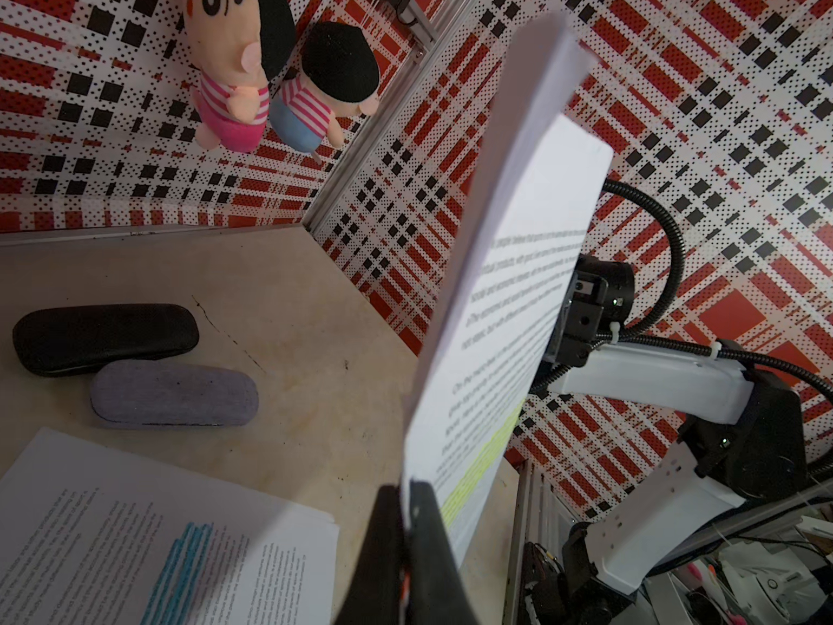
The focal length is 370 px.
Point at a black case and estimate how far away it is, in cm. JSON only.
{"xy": [65, 339], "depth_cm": 34.5}
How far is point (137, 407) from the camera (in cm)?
34.7
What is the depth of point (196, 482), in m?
0.368
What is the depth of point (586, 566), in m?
0.478
